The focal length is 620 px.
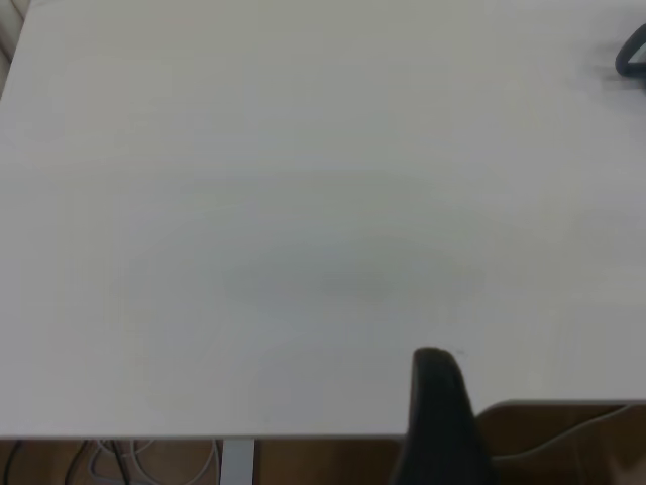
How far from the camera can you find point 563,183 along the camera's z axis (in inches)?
20.70

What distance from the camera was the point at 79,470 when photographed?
114.0 cm

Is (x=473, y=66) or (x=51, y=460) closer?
(x=473, y=66)

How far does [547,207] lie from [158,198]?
1.076 ft

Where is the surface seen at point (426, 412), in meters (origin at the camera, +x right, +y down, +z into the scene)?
(0.017, 0.028, 0.108)

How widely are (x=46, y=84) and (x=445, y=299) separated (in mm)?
423

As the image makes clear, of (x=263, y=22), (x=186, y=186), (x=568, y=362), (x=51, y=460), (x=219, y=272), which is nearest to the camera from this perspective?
(x=568, y=362)

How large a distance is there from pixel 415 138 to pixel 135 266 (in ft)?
0.865

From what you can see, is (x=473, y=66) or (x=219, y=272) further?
(x=473, y=66)

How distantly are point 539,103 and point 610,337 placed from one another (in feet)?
0.727

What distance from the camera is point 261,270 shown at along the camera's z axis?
50.0cm

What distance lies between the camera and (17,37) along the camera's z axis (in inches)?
24.58

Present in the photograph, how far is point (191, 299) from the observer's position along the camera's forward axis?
1.610 feet

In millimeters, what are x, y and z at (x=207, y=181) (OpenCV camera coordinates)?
(-107, -60, 539)

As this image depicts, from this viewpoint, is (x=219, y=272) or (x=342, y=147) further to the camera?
(x=342, y=147)

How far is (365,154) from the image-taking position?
546mm

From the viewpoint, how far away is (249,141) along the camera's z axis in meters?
0.556

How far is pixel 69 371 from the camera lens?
0.468 m

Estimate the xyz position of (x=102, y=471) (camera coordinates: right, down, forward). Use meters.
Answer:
(-0.413, 0.403, 1.135)

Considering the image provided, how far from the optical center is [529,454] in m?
1.159

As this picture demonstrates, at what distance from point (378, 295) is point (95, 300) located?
0.224 meters

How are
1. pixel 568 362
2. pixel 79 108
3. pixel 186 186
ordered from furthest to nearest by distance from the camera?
pixel 79 108, pixel 186 186, pixel 568 362

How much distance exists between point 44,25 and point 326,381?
0.461 meters
